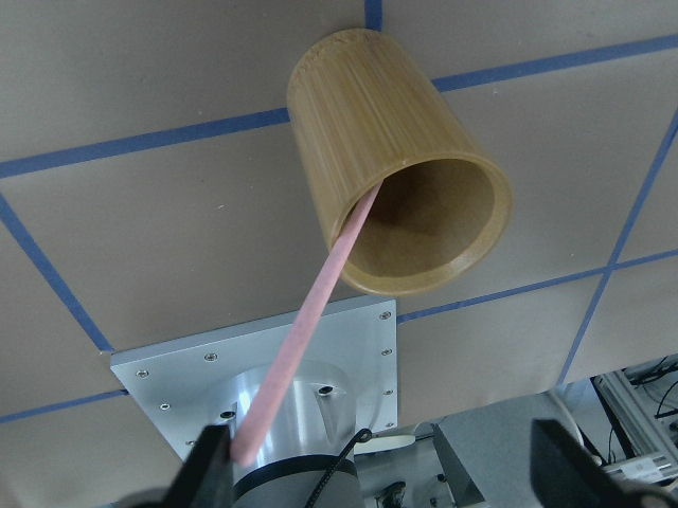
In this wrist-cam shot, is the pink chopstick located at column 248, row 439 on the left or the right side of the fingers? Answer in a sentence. From the hand's current position, the pink chopstick located at column 248, row 439 is to the left.
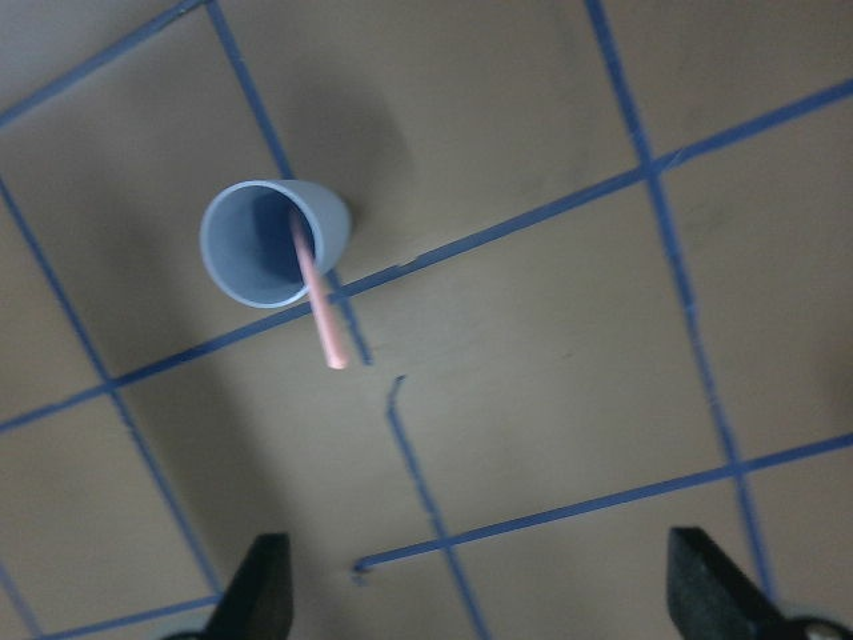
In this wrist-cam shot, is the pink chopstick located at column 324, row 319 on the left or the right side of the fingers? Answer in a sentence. From the hand's current position, the pink chopstick located at column 324, row 319 is to the left.
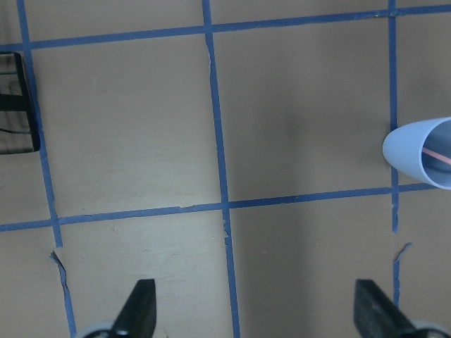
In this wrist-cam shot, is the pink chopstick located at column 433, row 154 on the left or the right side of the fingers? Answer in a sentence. From the hand's current position, the pink chopstick located at column 433, row 154 is to the right.
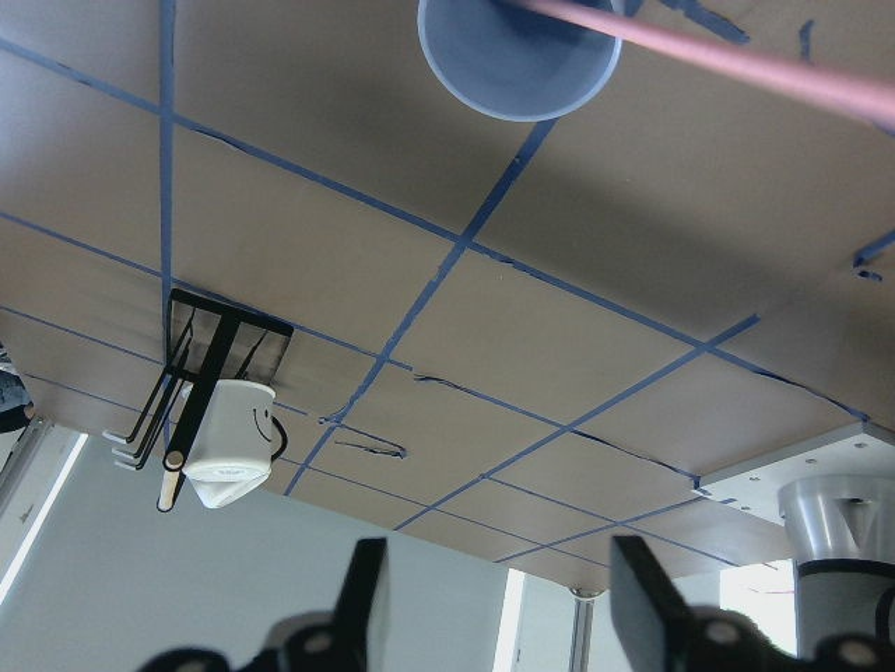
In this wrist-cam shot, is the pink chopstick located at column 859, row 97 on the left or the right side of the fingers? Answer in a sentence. From the hand's current position, the pink chopstick located at column 859, row 97 is to the right.
